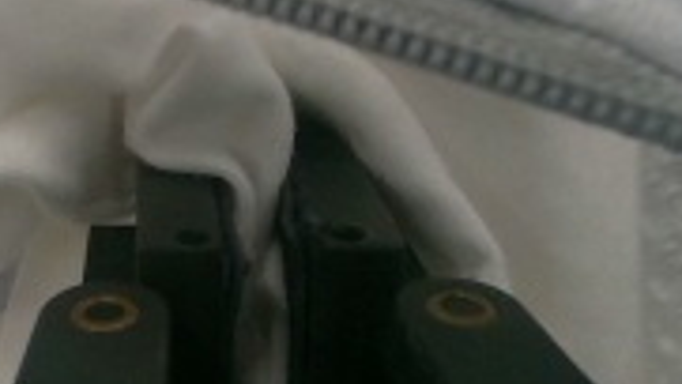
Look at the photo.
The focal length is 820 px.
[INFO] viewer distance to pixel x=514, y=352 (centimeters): 7.0
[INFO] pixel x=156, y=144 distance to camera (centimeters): 8.9
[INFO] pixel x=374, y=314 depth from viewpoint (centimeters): 8.0
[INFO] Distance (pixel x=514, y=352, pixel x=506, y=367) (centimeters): 0.2
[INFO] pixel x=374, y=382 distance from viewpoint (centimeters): 8.2
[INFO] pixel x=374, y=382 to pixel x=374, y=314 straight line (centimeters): 0.7
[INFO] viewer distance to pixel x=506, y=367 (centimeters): 6.9
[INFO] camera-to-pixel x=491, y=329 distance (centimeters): 7.3
